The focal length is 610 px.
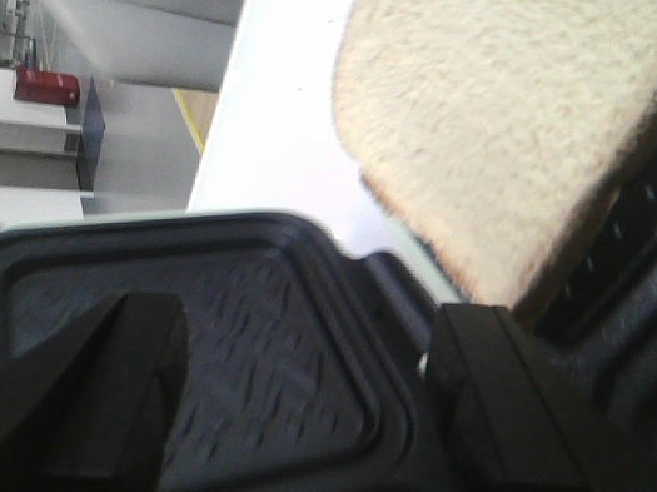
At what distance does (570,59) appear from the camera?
18.2 centimetres

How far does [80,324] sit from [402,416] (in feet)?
0.436

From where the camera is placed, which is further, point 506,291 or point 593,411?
point 506,291

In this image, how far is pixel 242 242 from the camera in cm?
24.8

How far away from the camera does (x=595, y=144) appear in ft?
0.577

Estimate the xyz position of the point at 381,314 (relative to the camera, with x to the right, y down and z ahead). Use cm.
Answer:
(2.0, 2.6, 23.2)

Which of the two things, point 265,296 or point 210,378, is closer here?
point 210,378

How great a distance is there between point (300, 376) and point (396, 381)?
33 mm

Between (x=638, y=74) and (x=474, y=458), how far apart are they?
12.5 cm

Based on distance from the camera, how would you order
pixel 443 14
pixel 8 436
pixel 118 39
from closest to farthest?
pixel 8 436, pixel 443 14, pixel 118 39

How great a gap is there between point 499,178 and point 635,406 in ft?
0.252

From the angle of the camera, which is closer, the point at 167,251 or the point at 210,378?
the point at 210,378

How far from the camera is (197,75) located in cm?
103.8

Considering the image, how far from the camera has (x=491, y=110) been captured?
8.14 inches

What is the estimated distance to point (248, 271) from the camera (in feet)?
0.786

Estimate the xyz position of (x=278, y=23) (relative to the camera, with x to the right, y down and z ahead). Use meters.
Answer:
(-0.040, -0.178, 0.480)

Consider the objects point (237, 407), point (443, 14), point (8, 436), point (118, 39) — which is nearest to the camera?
point (8, 436)

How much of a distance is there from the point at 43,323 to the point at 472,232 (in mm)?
147

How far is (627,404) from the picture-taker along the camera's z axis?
0.175m

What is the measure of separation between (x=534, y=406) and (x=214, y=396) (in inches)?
5.17

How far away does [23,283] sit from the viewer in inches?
8.38

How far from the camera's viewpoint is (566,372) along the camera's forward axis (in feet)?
0.627

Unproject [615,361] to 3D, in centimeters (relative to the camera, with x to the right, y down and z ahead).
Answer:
(8.0, 3.2, 17.8)
